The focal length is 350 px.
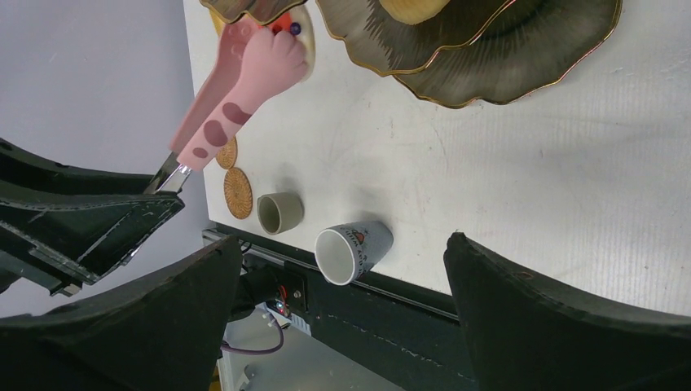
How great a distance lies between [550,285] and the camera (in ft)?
0.292

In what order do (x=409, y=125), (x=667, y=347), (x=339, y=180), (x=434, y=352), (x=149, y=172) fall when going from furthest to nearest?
1. (x=149, y=172)
2. (x=339, y=180)
3. (x=434, y=352)
4. (x=409, y=125)
5. (x=667, y=347)

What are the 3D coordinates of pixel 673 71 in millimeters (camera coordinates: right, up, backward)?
(238, 93, -254)

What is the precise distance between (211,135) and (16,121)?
638 mm

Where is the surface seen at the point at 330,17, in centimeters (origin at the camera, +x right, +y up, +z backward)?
(-1.2, 14.6, -28.2)

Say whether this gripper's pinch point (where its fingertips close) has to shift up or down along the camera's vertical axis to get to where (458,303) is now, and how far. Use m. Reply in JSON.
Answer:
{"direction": "down", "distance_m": 0.022}

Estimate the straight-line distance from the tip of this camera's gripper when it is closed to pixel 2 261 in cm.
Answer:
22.7

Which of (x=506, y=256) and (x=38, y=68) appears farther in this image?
(x=38, y=68)

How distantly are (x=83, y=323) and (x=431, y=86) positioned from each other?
34.6 centimetres

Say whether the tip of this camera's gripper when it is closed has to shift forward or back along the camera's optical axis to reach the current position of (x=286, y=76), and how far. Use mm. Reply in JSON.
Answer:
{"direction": "forward", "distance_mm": 86}

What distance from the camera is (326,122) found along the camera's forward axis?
0.513m

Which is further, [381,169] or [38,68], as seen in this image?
[38,68]

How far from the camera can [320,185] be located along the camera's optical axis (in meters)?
0.546

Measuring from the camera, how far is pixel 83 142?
2.310 ft

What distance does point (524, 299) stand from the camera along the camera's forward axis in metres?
0.084

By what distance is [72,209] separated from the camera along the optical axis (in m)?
0.230

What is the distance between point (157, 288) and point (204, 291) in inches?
0.89

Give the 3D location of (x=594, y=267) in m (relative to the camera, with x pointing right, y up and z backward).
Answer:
(0.220, -0.061, -0.309)

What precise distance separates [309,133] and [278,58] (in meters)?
0.318

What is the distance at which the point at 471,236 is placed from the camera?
0.386 meters

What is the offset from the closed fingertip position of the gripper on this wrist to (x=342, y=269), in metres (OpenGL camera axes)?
(-0.002, -0.066, -0.270)

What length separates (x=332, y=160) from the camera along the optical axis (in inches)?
20.37

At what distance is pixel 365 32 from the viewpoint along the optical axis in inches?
10.57

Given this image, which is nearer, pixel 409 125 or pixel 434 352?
pixel 409 125

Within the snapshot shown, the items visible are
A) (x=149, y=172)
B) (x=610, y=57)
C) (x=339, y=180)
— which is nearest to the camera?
(x=610, y=57)

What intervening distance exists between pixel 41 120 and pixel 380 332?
72.7 centimetres

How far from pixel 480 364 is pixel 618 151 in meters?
0.264
